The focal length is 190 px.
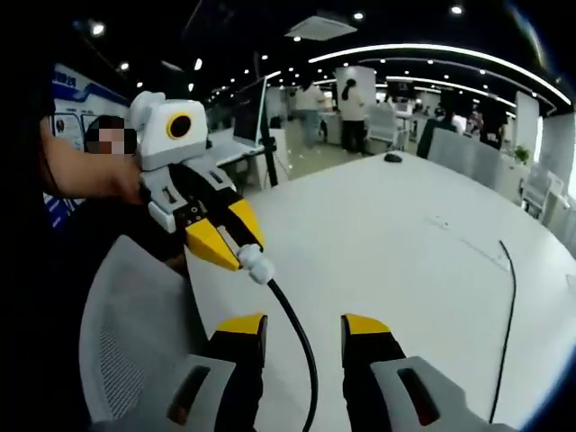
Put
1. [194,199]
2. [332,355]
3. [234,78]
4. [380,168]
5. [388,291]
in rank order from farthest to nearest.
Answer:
[234,78] → [380,168] → [388,291] → [332,355] → [194,199]

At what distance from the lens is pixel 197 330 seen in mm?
268

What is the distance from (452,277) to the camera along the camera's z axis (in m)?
0.279

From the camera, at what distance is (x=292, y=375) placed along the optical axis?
0.195 metres

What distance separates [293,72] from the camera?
14.258ft

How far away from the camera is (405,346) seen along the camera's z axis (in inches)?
7.97

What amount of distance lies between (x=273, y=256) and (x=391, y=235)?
10.76 inches

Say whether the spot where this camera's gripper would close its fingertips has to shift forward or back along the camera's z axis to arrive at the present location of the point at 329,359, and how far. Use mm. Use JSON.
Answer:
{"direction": "forward", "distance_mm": 85}

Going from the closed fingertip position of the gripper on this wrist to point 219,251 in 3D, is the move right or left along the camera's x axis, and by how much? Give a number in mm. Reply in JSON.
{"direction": "left", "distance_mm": 64}

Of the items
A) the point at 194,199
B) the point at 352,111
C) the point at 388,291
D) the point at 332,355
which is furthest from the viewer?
the point at 352,111

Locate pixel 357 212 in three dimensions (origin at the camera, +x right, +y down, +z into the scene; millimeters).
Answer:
(164, -29, 491)

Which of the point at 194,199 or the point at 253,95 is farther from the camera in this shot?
the point at 253,95

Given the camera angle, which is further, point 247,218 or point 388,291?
point 388,291

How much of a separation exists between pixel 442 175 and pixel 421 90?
518.0 centimetres

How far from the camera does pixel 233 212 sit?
0.162 m

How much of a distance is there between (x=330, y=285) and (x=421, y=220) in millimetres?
324

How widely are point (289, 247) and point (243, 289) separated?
136mm

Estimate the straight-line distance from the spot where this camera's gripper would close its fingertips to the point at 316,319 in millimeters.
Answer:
168

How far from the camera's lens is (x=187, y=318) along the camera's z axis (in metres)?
0.279

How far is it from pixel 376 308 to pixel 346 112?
3669mm

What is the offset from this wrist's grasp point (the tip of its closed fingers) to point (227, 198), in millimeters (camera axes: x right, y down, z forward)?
(-68, -85, 43)

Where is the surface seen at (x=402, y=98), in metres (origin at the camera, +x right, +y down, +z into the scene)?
(1.957, -2.309, 2.543)

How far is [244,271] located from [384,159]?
0.834m

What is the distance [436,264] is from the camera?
316 millimetres

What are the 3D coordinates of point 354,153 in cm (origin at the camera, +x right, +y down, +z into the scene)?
(115.8, -141.3, 352.5)

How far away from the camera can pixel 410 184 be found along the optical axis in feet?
2.029

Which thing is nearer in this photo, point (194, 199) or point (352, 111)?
point (194, 199)
